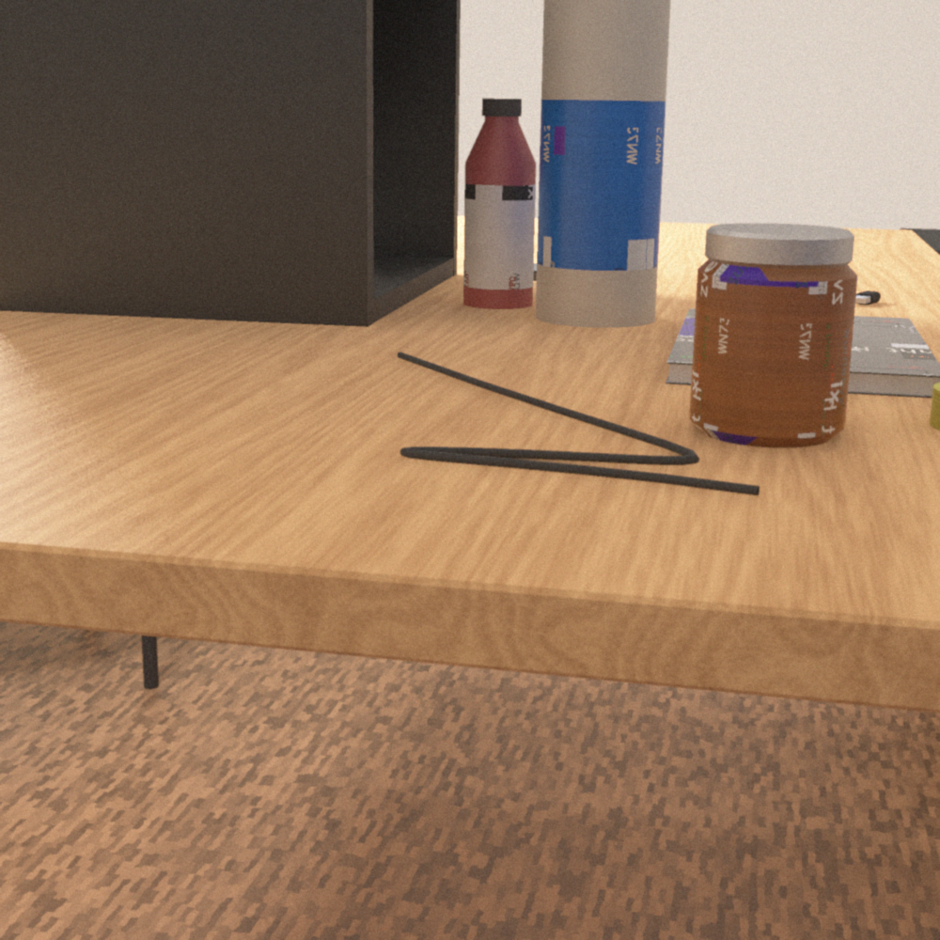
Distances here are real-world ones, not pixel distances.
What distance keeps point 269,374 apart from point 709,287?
27.5 cm

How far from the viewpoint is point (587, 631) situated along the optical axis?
44.6 centimetres

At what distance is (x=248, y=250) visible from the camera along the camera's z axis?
96.8 centimetres

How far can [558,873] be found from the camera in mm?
1984

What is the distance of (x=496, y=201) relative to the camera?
3.409 feet

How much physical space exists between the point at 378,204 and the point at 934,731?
1661 millimetres

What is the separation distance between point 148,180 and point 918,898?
1.52 metres

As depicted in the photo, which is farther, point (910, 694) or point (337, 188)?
point (337, 188)

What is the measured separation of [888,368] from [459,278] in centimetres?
54.6

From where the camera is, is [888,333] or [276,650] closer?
[888,333]

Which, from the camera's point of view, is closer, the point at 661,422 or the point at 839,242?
the point at 839,242

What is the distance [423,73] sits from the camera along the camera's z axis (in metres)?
1.22

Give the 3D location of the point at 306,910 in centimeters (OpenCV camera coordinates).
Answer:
(-22.2, 59.9, 188.5)

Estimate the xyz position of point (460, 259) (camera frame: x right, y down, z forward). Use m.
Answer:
(-0.010, -0.211, 1.396)

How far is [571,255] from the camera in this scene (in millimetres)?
971

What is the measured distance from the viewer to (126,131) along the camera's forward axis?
963 mm

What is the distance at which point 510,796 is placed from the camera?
2204 mm

